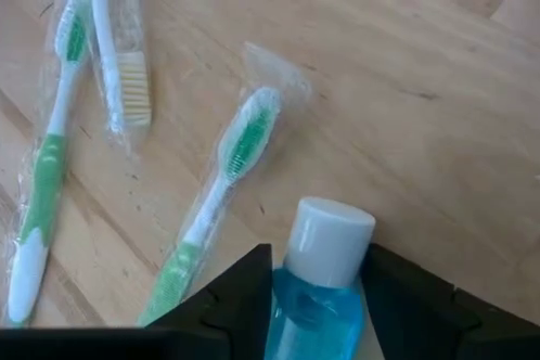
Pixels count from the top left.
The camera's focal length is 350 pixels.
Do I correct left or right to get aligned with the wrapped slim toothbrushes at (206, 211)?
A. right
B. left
B. left
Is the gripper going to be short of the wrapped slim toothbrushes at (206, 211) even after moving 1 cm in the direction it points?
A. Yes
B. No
A. Yes
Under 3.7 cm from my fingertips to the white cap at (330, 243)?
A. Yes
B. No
A. Yes
